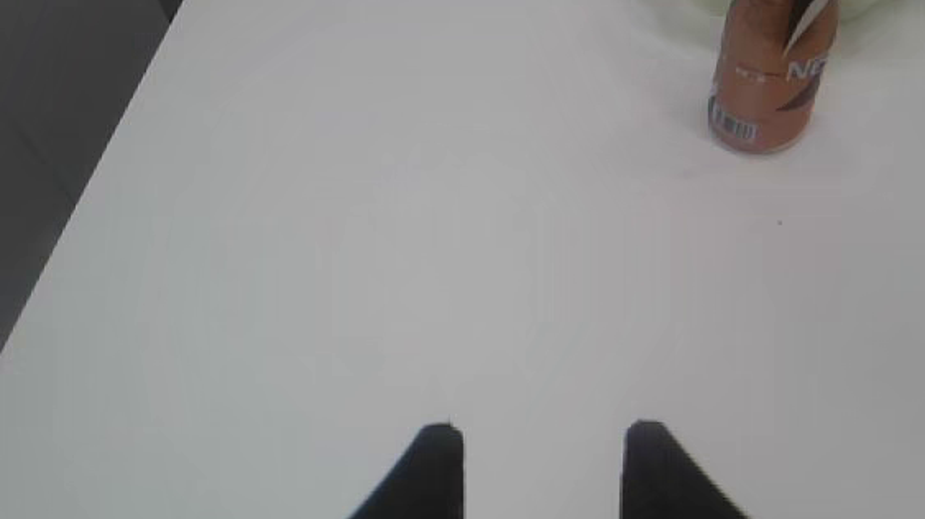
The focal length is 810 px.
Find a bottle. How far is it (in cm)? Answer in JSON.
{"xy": [782, 20], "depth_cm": 41.1}
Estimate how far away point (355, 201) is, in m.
0.476
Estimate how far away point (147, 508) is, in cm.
37.0
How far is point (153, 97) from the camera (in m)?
0.538
